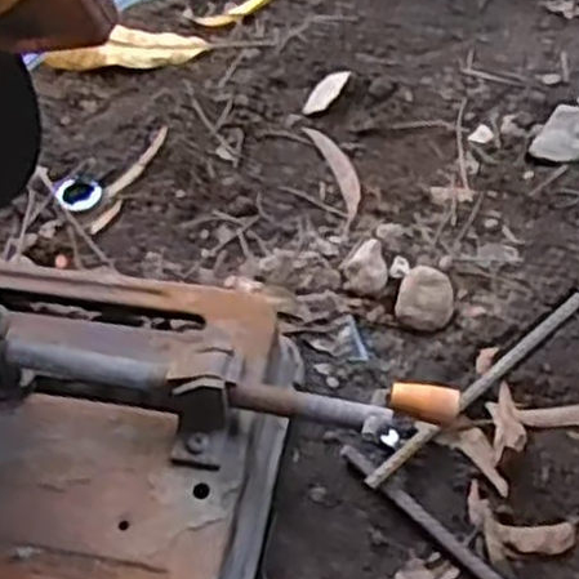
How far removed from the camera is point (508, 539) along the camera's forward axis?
0.62 metres

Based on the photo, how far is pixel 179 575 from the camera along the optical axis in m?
0.55

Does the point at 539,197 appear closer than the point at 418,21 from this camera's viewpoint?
Yes

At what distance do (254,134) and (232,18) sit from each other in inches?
5.04

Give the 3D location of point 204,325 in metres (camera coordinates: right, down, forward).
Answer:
(-0.055, 0.023, 0.644)

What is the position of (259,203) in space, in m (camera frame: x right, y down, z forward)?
(-0.023, -0.067, 0.772)

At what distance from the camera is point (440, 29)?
0.84 m

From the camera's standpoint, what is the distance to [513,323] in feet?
2.28

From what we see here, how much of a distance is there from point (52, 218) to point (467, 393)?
0.35m

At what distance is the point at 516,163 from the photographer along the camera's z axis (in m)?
0.76

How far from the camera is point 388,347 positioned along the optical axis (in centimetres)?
69.7

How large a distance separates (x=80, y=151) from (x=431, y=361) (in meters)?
0.34

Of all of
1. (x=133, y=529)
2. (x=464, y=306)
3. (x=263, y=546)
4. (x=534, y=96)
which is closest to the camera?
(x=133, y=529)

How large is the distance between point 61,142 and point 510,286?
0.38m

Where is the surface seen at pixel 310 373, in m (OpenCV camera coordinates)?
(0.014, 0.059, 0.694)

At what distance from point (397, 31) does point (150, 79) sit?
21.3 cm

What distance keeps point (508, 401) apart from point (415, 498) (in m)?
0.09

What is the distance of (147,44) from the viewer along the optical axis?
0.85m

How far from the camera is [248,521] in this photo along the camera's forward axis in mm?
613

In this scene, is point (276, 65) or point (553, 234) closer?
point (553, 234)

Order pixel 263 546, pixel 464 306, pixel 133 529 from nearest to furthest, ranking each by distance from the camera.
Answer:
pixel 133 529
pixel 263 546
pixel 464 306

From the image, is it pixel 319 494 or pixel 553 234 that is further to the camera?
pixel 553 234

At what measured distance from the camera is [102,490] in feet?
1.88
